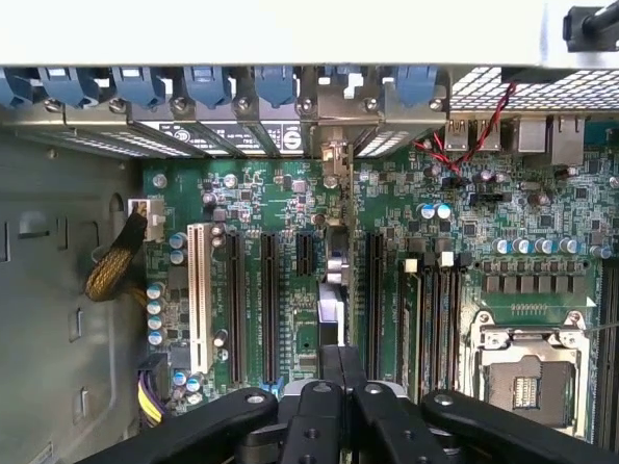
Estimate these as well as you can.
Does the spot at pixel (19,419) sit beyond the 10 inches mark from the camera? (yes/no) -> No.
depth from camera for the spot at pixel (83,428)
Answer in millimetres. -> 191
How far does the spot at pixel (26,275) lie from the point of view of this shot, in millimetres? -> 153
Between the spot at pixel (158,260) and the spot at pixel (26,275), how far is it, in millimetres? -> 90
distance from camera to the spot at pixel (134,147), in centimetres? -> 18.6
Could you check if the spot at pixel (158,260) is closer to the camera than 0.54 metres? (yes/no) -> Yes.
